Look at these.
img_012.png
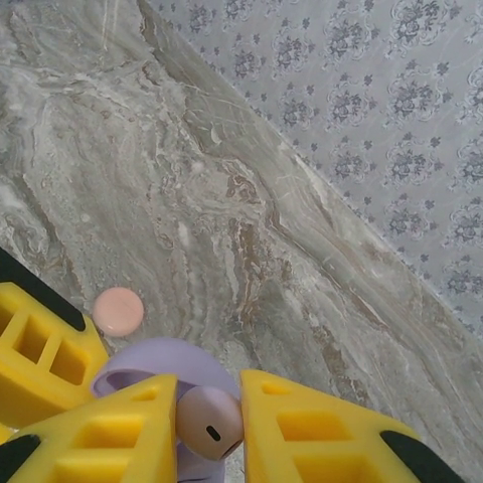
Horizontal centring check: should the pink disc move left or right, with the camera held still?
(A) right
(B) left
A

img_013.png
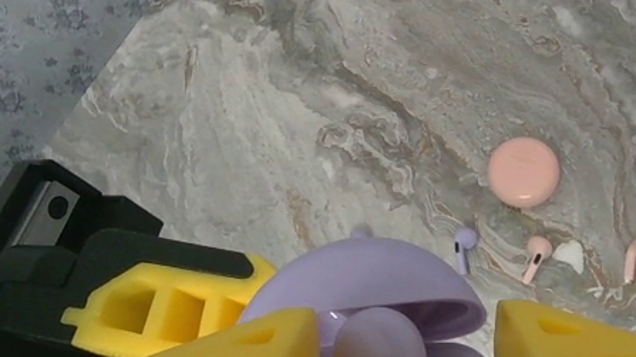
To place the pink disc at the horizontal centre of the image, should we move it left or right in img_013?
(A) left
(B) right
A

